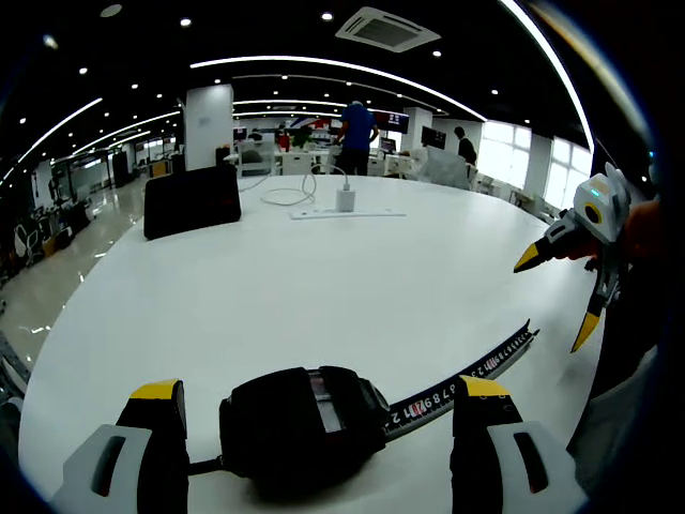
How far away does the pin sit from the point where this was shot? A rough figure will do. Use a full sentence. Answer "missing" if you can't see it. missing
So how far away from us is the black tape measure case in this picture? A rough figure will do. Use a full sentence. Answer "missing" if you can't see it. The black tape measure case lies at roughly 7cm from the camera.
